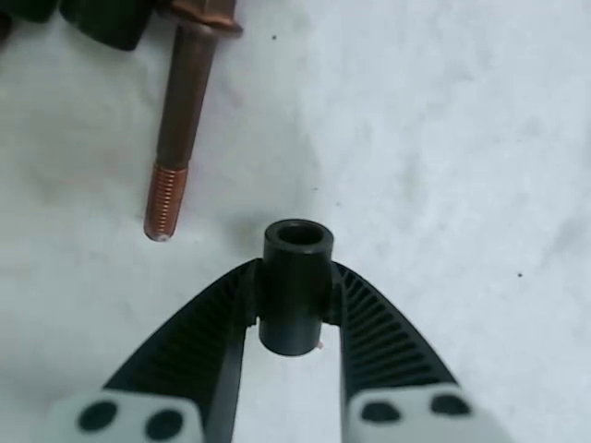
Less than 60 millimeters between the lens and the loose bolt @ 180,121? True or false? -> False.
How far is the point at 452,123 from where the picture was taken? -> 125 millimeters.
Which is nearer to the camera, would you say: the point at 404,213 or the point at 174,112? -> The point at 174,112.
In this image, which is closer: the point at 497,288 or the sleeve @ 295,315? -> The sleeve @ 295,315.
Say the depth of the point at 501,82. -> 120 millimeters.
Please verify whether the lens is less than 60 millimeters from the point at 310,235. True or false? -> False.
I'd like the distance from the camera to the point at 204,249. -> 146 millimeters.
